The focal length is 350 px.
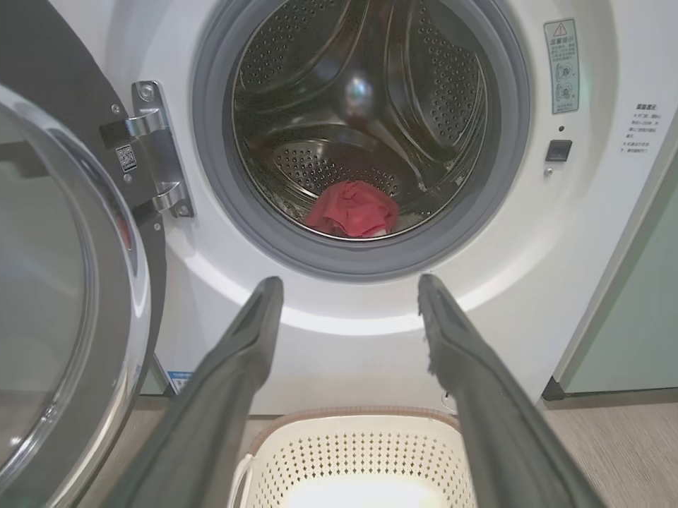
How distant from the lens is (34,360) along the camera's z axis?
0.271 metres

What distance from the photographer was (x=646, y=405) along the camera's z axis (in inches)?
24.54

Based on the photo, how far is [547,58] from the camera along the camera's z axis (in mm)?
290

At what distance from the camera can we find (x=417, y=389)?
0.557 m

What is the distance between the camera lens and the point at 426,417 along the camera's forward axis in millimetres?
475

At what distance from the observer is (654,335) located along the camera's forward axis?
0.476 meters

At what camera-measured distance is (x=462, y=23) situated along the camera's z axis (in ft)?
0.959

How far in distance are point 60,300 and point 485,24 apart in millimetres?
412

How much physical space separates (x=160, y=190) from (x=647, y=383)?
783 millimetres

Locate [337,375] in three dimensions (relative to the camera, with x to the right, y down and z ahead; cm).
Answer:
(-0.3, 18.8, 54.3)

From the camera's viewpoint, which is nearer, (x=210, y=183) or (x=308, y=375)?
(x=210, y=183)

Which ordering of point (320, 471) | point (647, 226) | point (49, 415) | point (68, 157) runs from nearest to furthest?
1. point (68, 157)
2. point (49, 415)
3. point (647, 226)
4. point (320, 471)

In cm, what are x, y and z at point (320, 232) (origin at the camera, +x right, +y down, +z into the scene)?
(-2.7, -3.1, 51.0)

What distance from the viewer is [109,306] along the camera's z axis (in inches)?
10.77

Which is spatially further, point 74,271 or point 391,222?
point 391,222

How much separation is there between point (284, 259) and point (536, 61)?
336 mm

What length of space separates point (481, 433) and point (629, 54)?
0.364m

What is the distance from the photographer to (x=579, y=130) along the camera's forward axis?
324mm

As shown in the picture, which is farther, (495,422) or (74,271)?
(74,271)

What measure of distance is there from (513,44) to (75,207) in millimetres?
367

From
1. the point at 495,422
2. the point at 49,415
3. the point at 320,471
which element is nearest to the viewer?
the point at 495,422

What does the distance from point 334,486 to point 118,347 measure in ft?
1.405

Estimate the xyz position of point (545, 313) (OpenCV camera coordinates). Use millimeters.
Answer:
(274, 80, 446)
